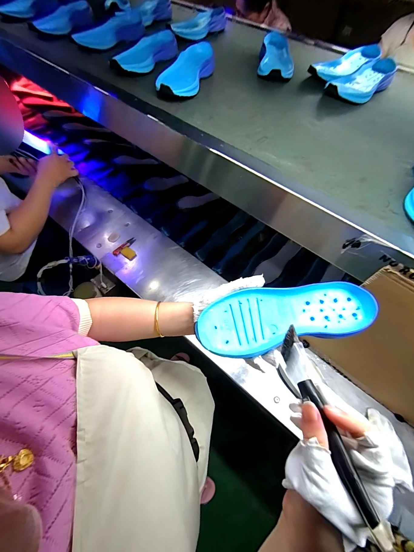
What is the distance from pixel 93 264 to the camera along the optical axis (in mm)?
753

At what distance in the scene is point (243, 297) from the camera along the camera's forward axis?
0.344 metres

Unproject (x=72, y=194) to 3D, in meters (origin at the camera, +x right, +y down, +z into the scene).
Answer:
(-0.554, -0.338, 0.906)

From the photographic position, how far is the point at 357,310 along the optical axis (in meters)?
0.331

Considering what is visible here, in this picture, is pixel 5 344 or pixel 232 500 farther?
pixel 232 500

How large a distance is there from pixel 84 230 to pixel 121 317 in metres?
0.660

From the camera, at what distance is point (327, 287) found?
338mm

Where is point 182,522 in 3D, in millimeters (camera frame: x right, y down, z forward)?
(-23, 235, 209)

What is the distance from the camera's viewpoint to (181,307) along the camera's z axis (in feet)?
1.221

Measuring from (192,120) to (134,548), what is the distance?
0.635 metres

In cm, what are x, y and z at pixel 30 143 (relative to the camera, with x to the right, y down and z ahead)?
(-61.9, -46.6, 77.1)

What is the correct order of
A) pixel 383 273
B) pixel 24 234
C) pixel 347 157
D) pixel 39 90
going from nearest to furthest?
1. pixel 383 273
2. pixel 347 157
3. pixel 24 234
4. pixel 39 90

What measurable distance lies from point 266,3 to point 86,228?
1.528 meters

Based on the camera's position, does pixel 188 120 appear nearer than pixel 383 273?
No

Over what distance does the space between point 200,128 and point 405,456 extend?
90.8cm

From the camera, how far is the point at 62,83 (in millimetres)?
625

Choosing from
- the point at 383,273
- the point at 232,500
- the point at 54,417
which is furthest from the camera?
the point at 232,500

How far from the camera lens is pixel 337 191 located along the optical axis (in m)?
0.398

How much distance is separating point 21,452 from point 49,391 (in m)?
0.042

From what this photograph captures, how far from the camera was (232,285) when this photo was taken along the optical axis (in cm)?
35.8

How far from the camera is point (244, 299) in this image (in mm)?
344

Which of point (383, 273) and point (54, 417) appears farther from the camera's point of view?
point (383, 273)

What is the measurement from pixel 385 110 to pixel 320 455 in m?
0.814
